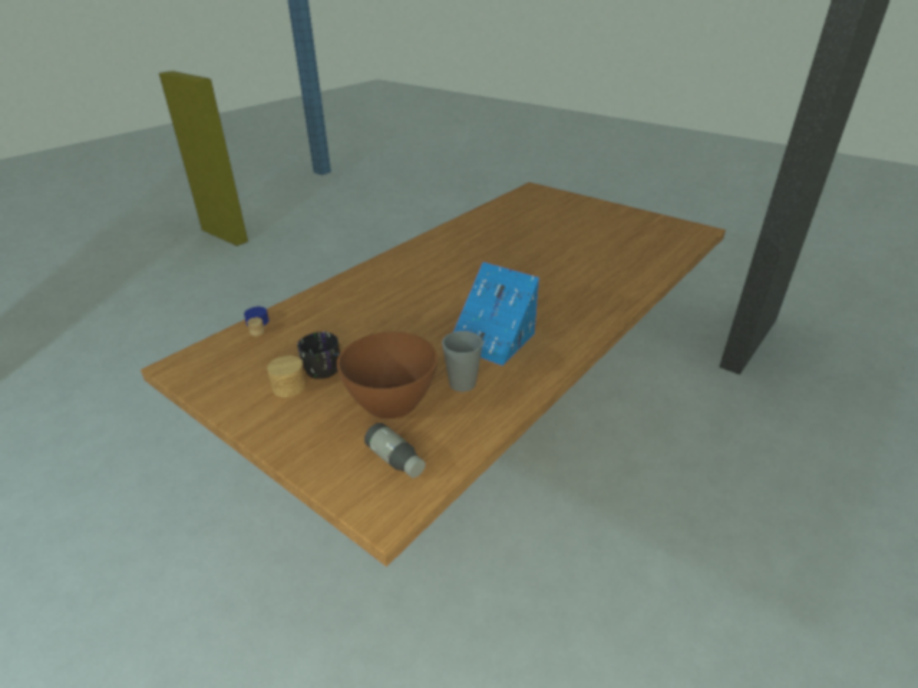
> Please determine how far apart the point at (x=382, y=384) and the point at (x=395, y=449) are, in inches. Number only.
8.3
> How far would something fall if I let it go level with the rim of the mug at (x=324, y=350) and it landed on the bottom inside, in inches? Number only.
2.3
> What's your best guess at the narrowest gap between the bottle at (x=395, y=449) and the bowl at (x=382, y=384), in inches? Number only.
1.1
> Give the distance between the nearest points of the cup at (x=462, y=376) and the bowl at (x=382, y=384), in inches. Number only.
0.6
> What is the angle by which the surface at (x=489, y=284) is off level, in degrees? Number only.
44
